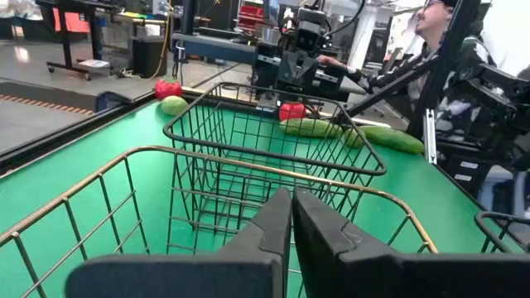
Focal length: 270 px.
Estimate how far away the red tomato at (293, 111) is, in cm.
69.1
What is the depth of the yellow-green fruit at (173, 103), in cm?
62.6
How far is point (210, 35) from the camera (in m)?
1.14
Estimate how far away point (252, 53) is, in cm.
103.8
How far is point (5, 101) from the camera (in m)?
2.53
